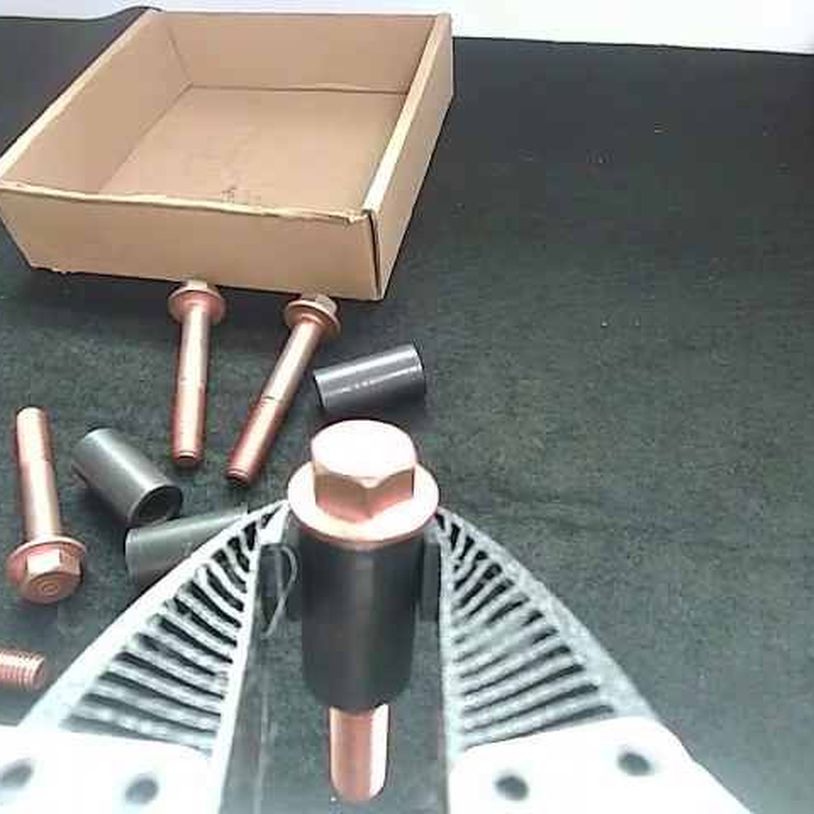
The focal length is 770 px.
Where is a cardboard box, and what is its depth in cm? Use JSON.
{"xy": [199, 231], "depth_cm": 28.5}
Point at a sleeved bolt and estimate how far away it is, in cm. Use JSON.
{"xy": [358, 601], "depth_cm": 11.7}
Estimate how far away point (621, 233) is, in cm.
32.2
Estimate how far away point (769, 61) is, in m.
0.409
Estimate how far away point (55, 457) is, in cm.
26.6
